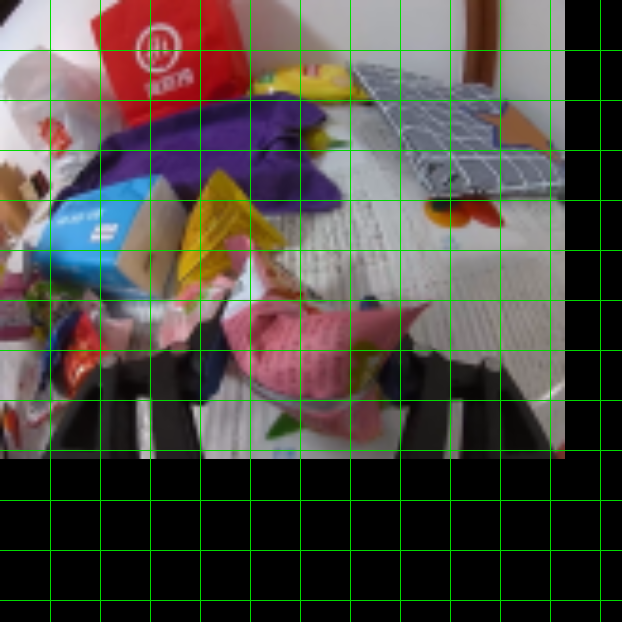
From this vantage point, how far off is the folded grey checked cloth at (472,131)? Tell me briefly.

Estimated at 222 mm.

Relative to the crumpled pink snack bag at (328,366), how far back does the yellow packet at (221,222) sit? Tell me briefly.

I'd say 84 mm.

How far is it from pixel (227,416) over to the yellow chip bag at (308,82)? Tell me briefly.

They're about 404 mm apart.

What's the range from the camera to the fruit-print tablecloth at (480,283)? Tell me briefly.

Maybe 128 mm.

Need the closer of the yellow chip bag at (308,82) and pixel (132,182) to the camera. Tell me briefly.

Pixel (132,182) is closer.

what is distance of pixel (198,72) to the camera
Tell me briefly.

Close to 309 mm.

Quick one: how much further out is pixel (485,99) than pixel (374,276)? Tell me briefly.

Depth difference is 117 mm.

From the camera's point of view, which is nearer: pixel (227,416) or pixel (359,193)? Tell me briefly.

That would be pixel (227,416).

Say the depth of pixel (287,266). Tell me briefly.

Close to 170 mm.

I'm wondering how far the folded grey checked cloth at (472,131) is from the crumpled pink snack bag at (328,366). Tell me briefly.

Looks like 309 mm.

